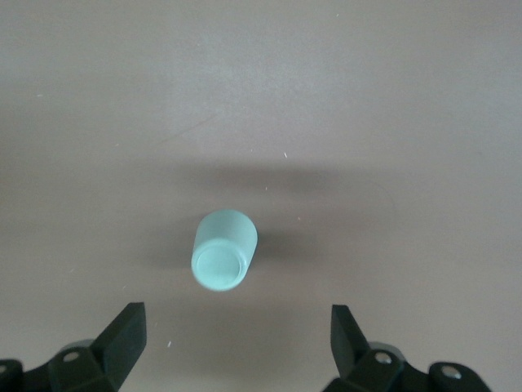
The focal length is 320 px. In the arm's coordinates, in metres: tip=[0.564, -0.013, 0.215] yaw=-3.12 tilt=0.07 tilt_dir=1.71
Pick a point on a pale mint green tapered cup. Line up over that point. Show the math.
Pale mint green tapered cup: pixel (225, 242)
Going straight down, the gripper lands at: (250, 211)
Error right in the image ≈ -0.023 m
Error up in the image ≈ -0.012 m
Image right, in the arm's axes = (cos(yaw), sin(yaw)) = (cos(-3.12), sin(-3.12)) = (-1.000, -0.022)
Image up, in the arm's axes = (-sin(yaw), cos(yaw)) = (0.022, -1.000)
Move = error right × image right + error up × image up = -0.023 × (-1.000, -0.022) + (-0.012) × (0.022, -1.000) = (0.023, 0.013) m
New position = tip + move = (0.564, -0.013) + (0.023, 0.013) = (0.587, 0.000) m
Length of the move = √(0.023² + 0.013²) = 0.026 m
Lined up before the move (within 0.02 m)? 0.026 ≥ 0.02, so no
